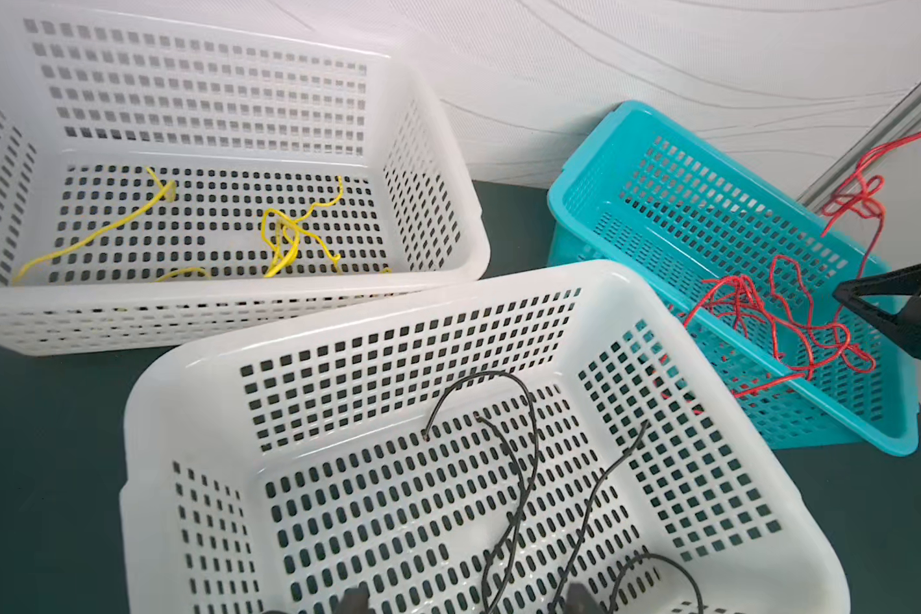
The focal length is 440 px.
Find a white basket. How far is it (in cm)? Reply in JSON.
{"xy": [291, 496], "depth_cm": 29.4}
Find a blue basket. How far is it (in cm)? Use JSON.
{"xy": [655, 204], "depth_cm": 54.9}
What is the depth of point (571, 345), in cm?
37.9
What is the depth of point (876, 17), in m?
0.476
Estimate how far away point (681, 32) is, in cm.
44.3
